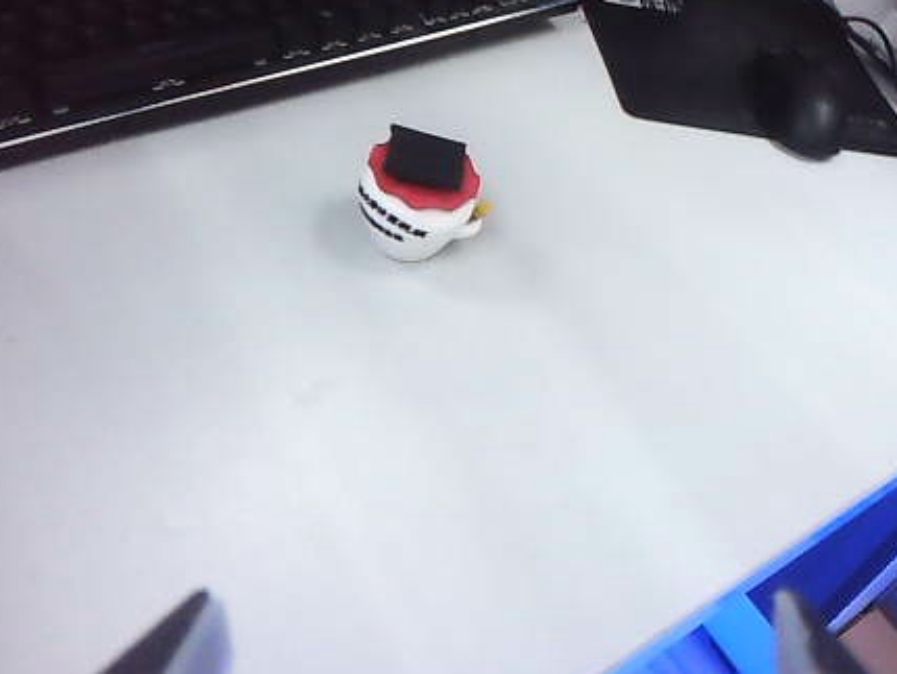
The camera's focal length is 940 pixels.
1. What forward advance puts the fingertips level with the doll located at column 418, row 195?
~11.9 inches
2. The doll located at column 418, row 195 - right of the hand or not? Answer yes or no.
no
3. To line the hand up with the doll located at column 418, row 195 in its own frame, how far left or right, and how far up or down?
left 2.7 inches; down 4.3 inches
